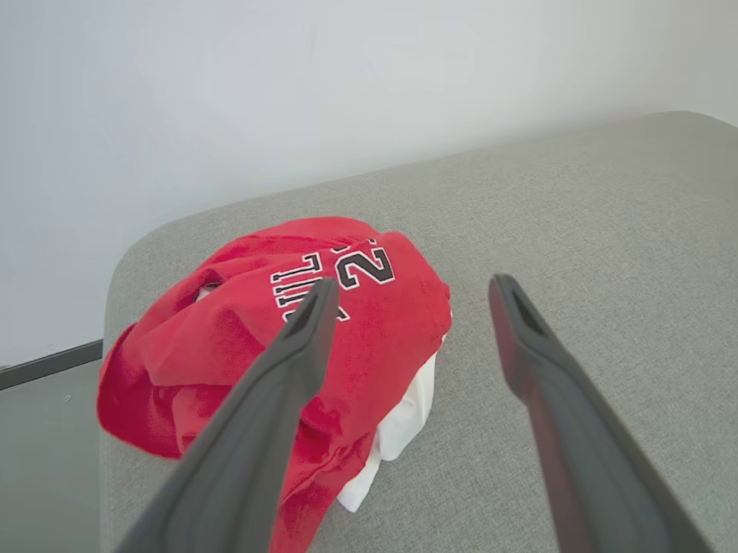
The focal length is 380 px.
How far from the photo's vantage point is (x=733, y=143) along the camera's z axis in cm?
52.1

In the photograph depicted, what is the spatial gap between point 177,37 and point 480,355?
0.424 metres

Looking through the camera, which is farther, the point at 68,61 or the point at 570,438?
the point at 68,61

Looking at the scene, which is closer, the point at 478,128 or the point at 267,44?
the point at 267,44

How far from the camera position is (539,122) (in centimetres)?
62.7

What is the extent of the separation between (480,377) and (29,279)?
0.639 m

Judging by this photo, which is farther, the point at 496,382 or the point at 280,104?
the point at 280,104

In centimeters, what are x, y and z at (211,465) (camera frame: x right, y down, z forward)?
(-2.5, 3.0, 6.2)

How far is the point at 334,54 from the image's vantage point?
0.443m

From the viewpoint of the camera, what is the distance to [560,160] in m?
0.480

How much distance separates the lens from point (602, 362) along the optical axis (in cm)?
29.4

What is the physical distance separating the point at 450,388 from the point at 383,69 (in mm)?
394

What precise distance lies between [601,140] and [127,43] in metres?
0.584

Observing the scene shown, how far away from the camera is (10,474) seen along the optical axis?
20.57 inches

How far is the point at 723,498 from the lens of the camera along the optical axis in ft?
0.753

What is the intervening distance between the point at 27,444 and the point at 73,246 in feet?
0.944

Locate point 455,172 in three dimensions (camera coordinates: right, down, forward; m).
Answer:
(0.107, -0.127, 0.459)

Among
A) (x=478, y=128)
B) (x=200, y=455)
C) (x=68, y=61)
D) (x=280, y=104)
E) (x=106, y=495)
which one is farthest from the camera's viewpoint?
(x=478, y=128)

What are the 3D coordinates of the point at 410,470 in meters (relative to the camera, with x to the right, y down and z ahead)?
(0.028, 0.127, 0.249)

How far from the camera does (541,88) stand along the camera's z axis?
0.564 meters

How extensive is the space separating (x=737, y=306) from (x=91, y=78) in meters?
0.674

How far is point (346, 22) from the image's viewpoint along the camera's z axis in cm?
41.8

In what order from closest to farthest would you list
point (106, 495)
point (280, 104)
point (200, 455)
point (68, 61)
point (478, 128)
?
1. point (200, 455)
2. point (106, 495)
3. point (68, 61)
4. point (280, 104)
5. point (478, 128)
